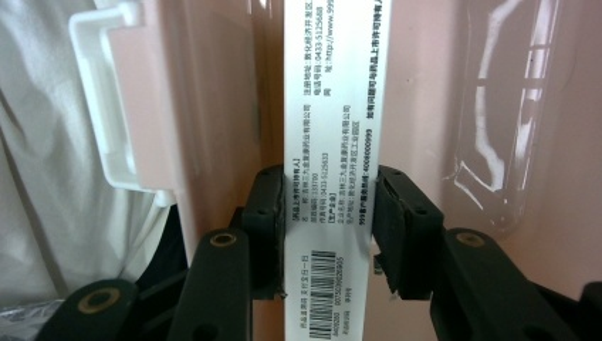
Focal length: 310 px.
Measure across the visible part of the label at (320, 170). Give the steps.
Actual span ≈ 2.3 cm
Endpoints: (286, 170), (376, 170)
Span in the image = 376 - 286 = 90 px
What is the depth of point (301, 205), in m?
0.083
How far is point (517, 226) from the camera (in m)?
0.187
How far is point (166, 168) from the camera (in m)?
0.063
